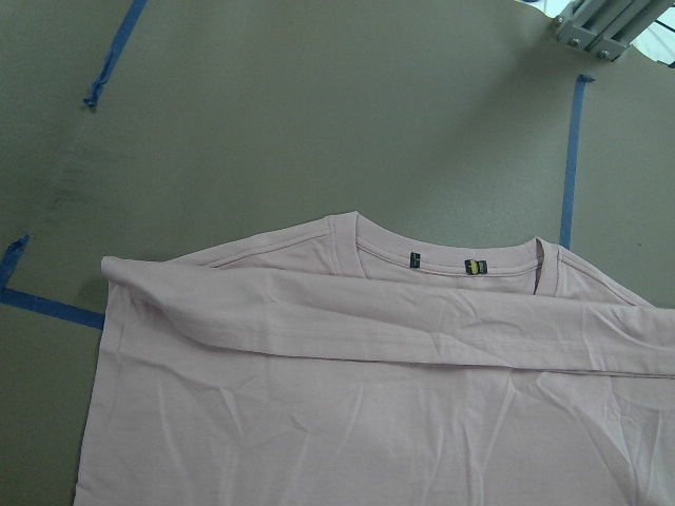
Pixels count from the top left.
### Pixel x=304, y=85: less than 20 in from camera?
yes

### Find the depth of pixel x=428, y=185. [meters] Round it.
0.41 m

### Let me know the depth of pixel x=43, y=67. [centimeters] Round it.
37 cm

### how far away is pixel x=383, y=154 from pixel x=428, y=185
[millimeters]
45 mm

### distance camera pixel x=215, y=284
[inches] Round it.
14 in

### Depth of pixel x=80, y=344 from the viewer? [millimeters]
319 mm

